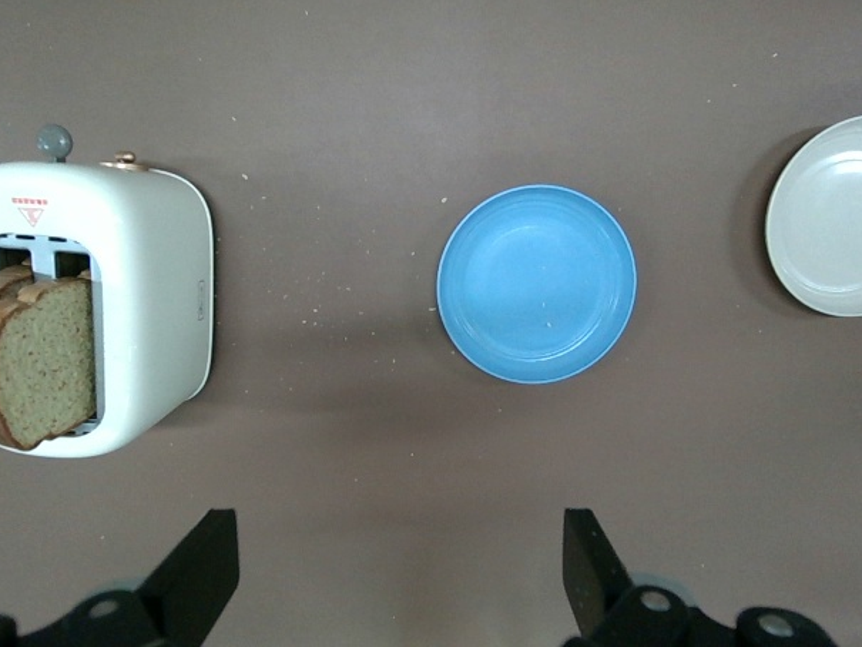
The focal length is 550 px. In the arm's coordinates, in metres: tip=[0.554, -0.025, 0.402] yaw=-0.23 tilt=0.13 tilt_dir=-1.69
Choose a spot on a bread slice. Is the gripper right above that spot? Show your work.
Bread slice: at (36, 337)
Spot straight below the gripper: (421, 285)
Gap right in the picture ≈ -0.253 m
Gap up in the picture ≈ 0.005 m, ignoring height (the point only appears below the landing spot because of the viewpoint)
Picture right, in the arm's axes = (cos(yaw), sin(yaw)) = (cos(-0.23), sin(-0.23)) = (0.974, -0.228)
Picture up, in the arm's axes = (-sin(yaw), cos(yaw)) = (0.228, 0.974)
Move = gap right × picture right + gap up × picture up = -0.253 × (0.974, -0.228) + 0.005 × (0.228, 0.974) = (-0.245, 0.063) m
Target = tip + move = (0.554, -0.025) + (-0.245, 0.063) = (0.309, 0.038) m
Length of the move = √((-0.245)² + 0.063²) = 0.253 m
Lined up (within 0.02 m)? 0.253 ≥ 0.02, so no
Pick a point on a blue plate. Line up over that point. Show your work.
Blue plate: at (536, 280)
Spot straight below the gripper: (421, 285)
Gap right in the picture ≈ 0.117 m
Gap up in the picture ≈ 0.004 m
Picture right, in the arm's axes = (cos(yaw), sin(yaw)) = (cos(-0.23), sin(-0.23)) = (0.974, -0.228)
Picture up, in the arm's axes = (-sin(yaw), cos(yaw)) = (0.228, 0.974)
Move = gap right × picture right + gap up × picture up = 0.117 × (0.974, -0.228) + 0.004 × (0.228, 0.974) = (0.115, -0.023) m
Target = tip + move = (0.554, -0.025) + (0.115, -0.023) = (0.669, -0.048) m
Length of the move = √(0.115² + (-0.023)²) = 0.117 m
Lined up before the move (within 0.02 m)? 0.117 ≥ 0.02, so no
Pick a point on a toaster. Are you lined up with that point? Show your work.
Toaster: at (124, 220)
Spot straight below the gripper: (421, 285)
Gap right in the picture ≈ -0.210 m
Gap up in the picture ≈ 0.078 m
Picture right, in the arm's axes = (cos(yaw), sin(yaw)) = (cos(-0.23), sin(-0.23)) = (0.974, -0.228)
Picture up, in the arm's axes = (-sin(yaw), cos(yaw)) = (0.228, 0.974)
Move = gap right × picture right + gap up × picture up = -0.210 × (0.974, -0.228) + 0.078 × (0.228, 0.974) = (-0.187, 0.124) m
Target = tip + move = (0.554, -0.025) + (-0.187, 0.124) = (0.367, 0.099) m
Length of the move = √((-0.187)² + 0.124²) = 0.224 m
Lined up (within 0.02 m)? 0.224 ≥ 0.02, so no
